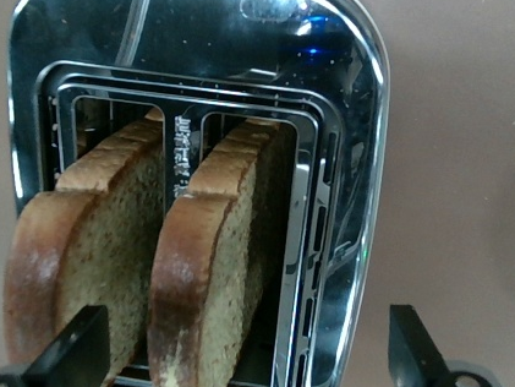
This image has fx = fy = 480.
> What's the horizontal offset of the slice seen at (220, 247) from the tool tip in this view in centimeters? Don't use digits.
one centimetre left
